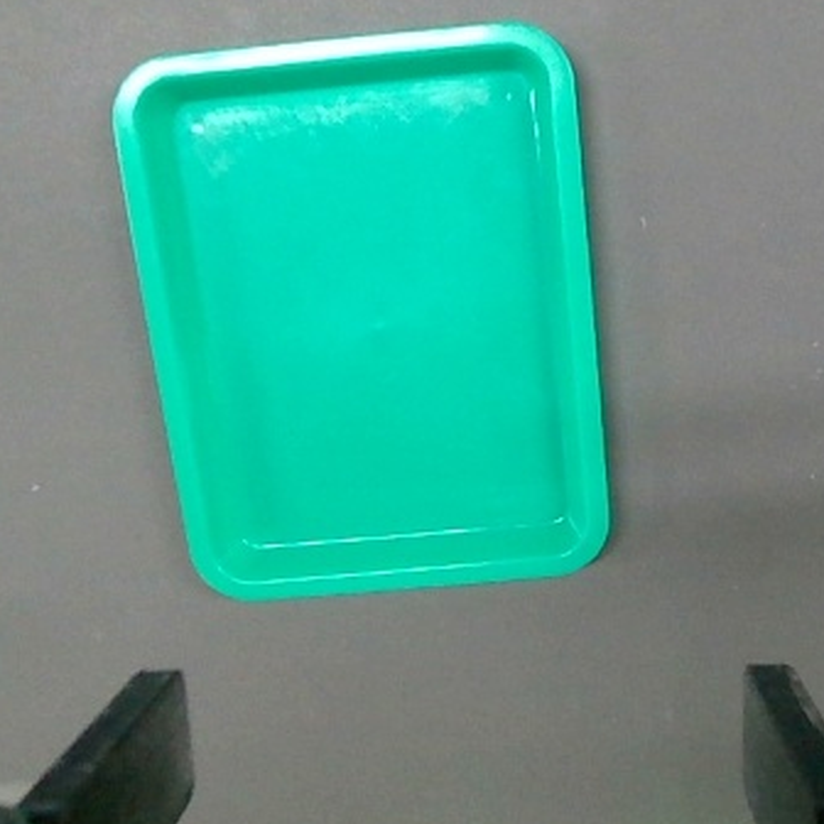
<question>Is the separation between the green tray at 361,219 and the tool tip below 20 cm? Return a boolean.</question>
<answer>False</answer>
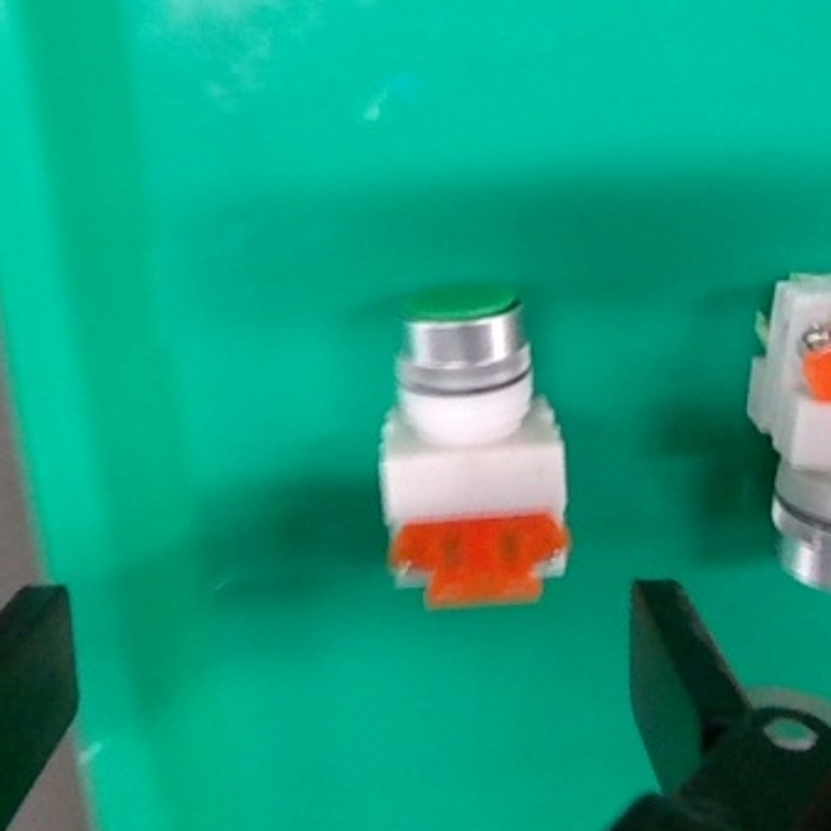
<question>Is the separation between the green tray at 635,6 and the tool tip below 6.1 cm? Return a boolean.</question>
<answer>False</answer>
